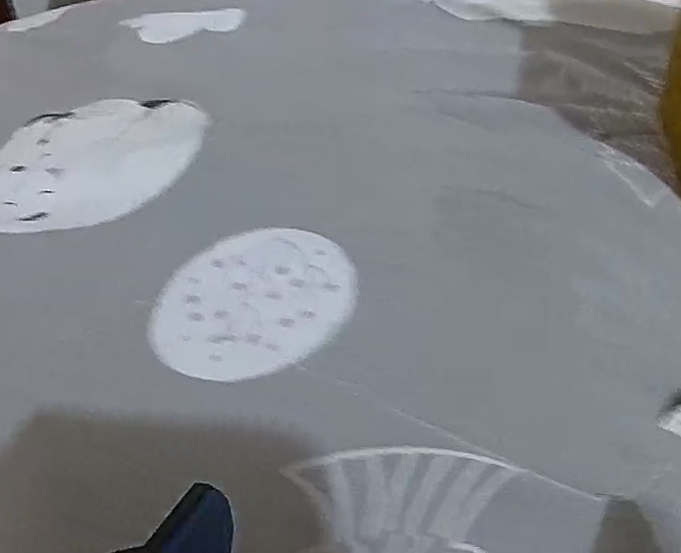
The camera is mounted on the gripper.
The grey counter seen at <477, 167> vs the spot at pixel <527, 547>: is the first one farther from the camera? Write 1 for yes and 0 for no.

1

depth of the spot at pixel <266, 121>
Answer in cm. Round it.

24 centimetres.

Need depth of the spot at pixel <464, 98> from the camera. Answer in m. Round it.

0.24 metres.

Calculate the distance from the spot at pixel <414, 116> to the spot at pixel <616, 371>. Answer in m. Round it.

0.13 metres.

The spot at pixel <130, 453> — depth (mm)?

149 millimetres.

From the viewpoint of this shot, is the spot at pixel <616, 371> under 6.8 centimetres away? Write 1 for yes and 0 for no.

0

